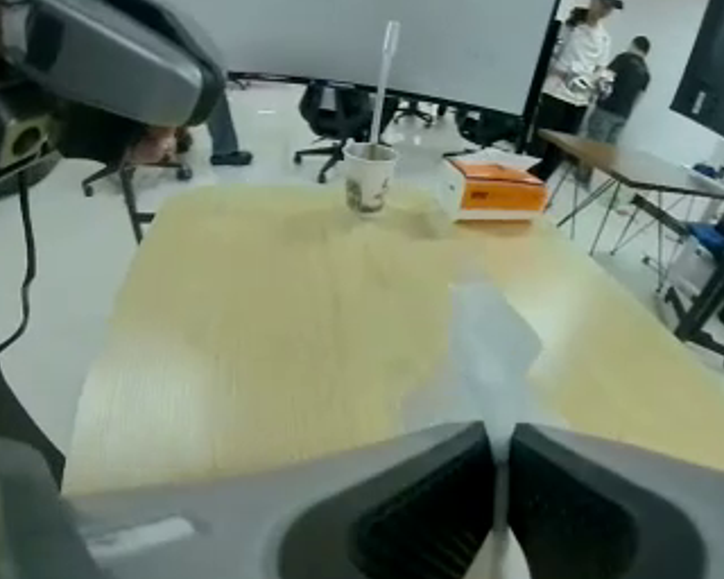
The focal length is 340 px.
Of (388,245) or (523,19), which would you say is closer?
(388,245)

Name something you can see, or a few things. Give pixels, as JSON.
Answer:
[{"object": "tissue", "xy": [492, 342]}]

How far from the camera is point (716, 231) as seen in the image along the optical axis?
83.2cm

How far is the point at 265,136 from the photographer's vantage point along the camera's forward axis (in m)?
3.005

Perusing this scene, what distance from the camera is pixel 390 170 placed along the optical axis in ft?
1.453

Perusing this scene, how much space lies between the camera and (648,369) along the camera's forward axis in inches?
11.01

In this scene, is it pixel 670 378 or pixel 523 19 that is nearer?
pixel 670 378

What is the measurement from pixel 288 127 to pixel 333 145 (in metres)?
1.007

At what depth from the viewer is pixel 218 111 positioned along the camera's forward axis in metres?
2.225

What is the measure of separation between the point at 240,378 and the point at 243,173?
7.903ft

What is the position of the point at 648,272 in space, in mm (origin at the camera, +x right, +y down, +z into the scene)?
(1888, -75, 1736)

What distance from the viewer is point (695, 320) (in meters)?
0.995

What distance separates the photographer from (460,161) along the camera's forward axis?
0.492 meters

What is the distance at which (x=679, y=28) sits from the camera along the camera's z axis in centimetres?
167.8

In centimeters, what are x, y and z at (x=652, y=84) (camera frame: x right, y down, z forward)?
(269.7, -207.4, 213.2)

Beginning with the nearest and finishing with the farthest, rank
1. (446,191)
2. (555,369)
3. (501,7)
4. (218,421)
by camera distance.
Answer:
(218,421), (555,369), (446,191), (501,7)

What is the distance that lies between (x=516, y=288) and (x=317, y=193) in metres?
0.333

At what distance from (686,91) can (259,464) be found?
1.091m
